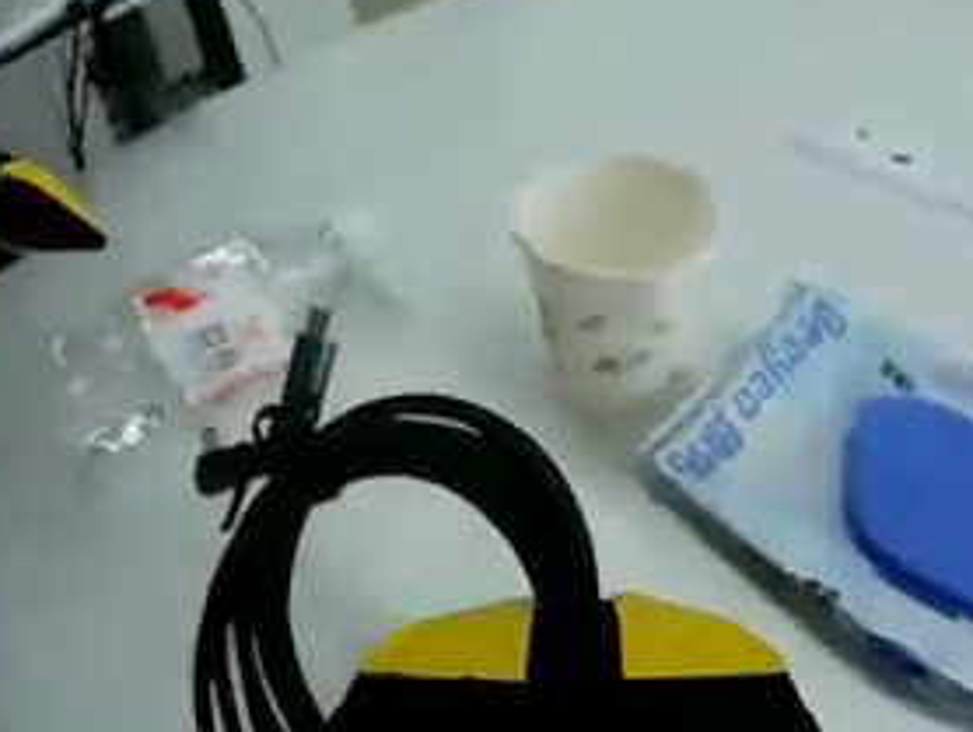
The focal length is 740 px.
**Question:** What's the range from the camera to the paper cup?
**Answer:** 10.6in

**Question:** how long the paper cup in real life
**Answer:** 3.4in

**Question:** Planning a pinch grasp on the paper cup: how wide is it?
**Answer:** 2.2in

